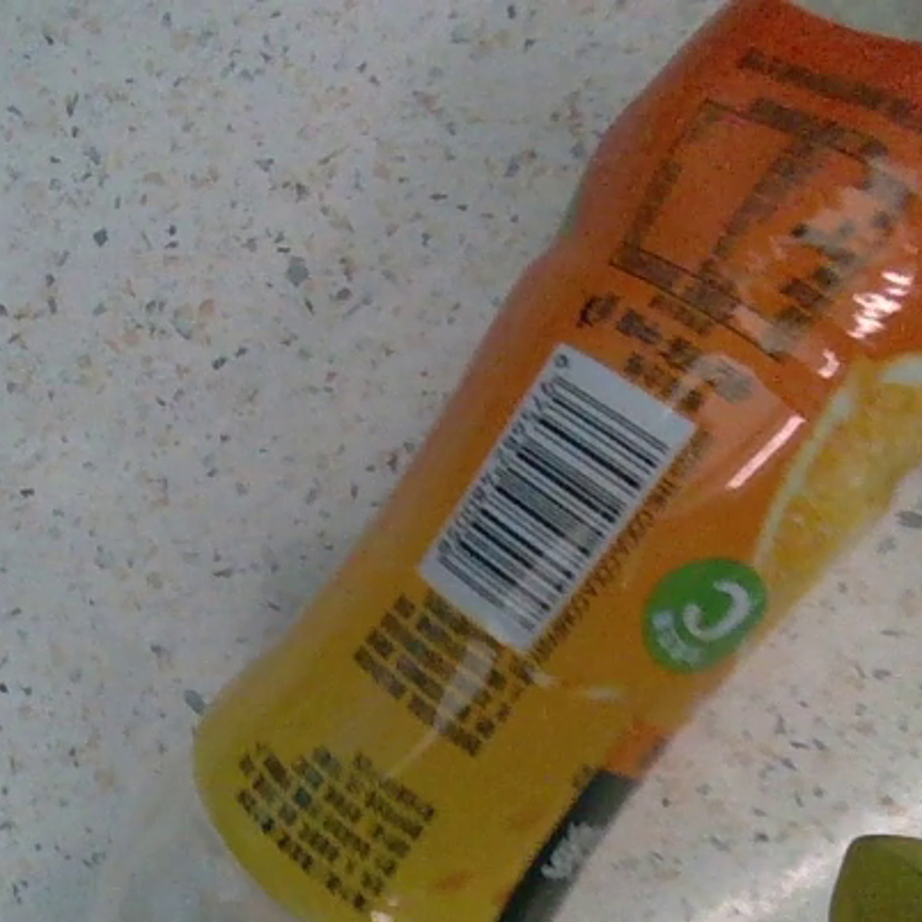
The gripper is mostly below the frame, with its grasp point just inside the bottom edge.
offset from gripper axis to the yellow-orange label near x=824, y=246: 1.8 in right, then 2.3 in up
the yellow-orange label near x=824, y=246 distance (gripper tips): 3.2 in
